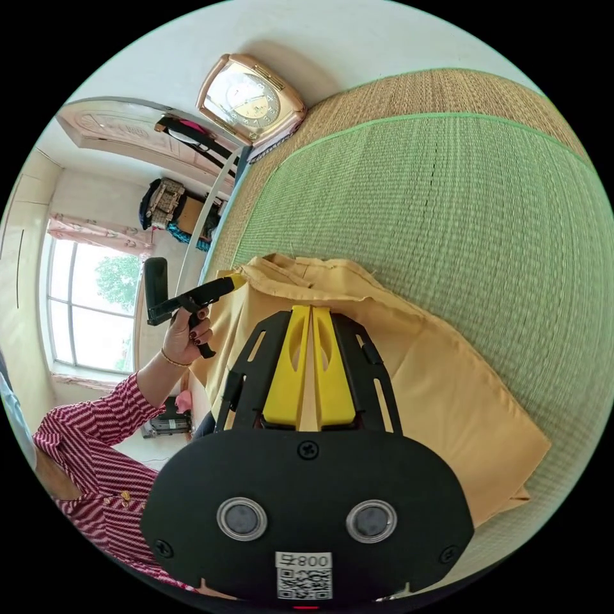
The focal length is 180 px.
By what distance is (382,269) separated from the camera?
19.8 centimetres

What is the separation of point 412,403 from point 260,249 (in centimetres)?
42.8

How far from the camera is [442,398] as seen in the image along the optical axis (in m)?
0.122

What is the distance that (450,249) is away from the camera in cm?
14.2

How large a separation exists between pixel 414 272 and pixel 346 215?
0.139 m

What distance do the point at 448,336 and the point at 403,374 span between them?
0.056m

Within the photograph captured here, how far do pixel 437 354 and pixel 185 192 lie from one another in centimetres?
262.4

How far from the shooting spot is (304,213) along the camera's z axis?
320mm

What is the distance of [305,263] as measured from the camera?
28.1cm

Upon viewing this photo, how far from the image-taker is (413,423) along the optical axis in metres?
0.133

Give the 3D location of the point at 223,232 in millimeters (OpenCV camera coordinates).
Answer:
(-357, -357, 695)

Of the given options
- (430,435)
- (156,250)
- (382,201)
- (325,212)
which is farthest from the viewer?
(156,250)

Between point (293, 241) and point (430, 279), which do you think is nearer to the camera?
point (430, 279)

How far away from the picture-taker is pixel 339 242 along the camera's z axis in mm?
248

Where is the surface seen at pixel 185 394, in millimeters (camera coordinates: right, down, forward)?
(-2599, 1766, 3147)

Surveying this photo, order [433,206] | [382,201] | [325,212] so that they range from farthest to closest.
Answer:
[325,212] → [382,201] → [433,206]

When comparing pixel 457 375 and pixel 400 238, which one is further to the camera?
pixel 400 238

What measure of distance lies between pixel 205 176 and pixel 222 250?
1619 mm

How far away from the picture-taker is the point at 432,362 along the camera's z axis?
0.137m

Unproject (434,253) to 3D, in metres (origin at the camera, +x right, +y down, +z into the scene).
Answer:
(0.140, -0.064, 0.154)

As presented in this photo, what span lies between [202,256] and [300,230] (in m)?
3.022

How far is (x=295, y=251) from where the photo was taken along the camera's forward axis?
32.0cm

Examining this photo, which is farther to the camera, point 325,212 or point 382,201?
point 325,212
